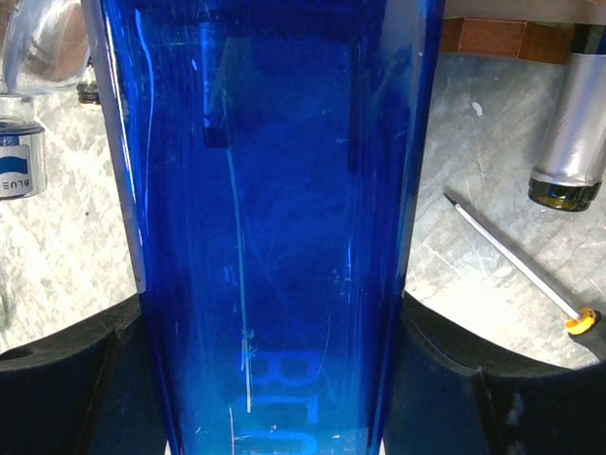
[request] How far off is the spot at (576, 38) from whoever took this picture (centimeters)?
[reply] Maybe 17.5cm.
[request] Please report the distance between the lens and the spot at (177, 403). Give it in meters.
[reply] About 0.104m from the camera.
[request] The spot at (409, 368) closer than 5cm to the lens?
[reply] No
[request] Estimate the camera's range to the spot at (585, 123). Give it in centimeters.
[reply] 17.9cm, roughly.
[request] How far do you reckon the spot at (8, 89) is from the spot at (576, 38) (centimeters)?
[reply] Roughly 20.9cm.
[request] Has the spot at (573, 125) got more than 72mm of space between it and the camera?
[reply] Yes
